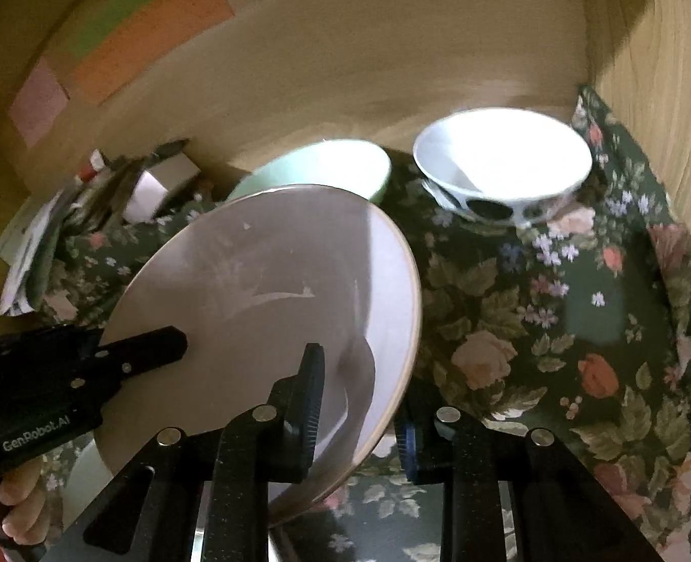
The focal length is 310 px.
Q1. closest to cam between the spot at (x=600, y=121) and the spot at (x=122, y=126)?
A1. the spot at (x=600, y=121)

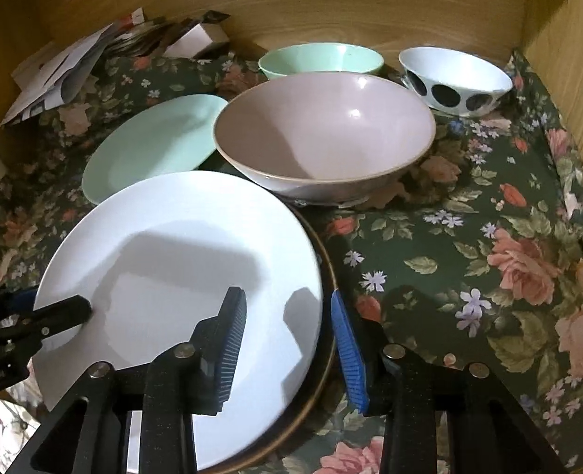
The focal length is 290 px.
Q2. closest to cam between the spot at (x=362, y=340) and the spot at (x=477, y=97)?
A2. the spot at (x=362, y=340)

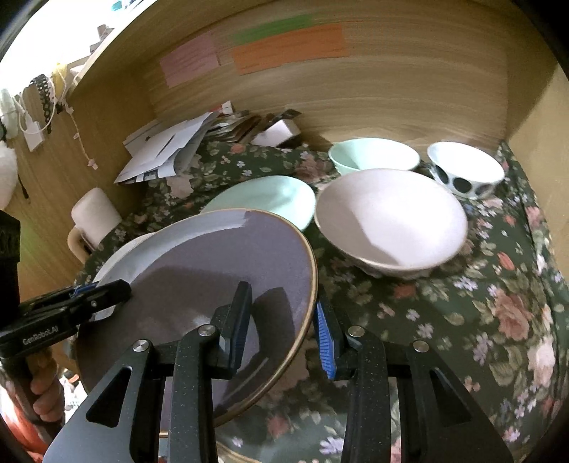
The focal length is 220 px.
Q3. closest to cam between the spot at (x=128, y=335) and the spot at (x=298, y=364)?
A3. the spot at (x=128, y=335)

